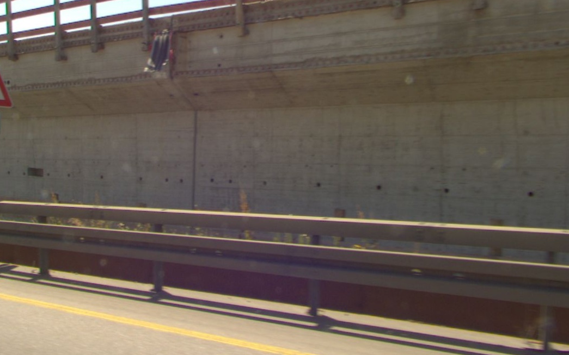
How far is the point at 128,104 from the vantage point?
37.7 feet

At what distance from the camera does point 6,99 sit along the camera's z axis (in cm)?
840

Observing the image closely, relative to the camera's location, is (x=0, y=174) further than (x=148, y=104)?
Yes

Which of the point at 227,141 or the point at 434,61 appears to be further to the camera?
the point at 227,141

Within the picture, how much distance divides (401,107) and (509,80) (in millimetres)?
1733

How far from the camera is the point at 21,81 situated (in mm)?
11960

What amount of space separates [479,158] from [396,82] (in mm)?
1777

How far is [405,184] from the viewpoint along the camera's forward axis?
9.65 m

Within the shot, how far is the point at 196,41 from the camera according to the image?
9917mm

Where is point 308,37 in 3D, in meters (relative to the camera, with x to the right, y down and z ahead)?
(0.38, -2.27, 9.07)

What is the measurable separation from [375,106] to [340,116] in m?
0.66

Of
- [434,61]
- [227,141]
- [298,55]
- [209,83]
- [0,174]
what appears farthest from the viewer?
[0,174]

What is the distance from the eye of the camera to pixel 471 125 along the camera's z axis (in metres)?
9.19

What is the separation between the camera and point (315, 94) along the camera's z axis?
977 cm

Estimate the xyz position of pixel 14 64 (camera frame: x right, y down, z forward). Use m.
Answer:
(-6.47, -2.60, 12.03)

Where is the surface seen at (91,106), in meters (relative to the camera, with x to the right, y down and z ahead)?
(-4.49, -1.61, 11.97)

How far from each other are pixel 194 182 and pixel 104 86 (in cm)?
277

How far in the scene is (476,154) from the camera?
9198mm

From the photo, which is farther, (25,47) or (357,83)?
(25,47)

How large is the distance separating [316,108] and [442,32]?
8.93 ft

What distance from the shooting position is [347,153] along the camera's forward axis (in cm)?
999

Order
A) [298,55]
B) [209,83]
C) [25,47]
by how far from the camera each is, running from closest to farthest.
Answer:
[298,55] < [209,83] < [25,47]

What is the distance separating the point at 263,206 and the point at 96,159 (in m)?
4.59
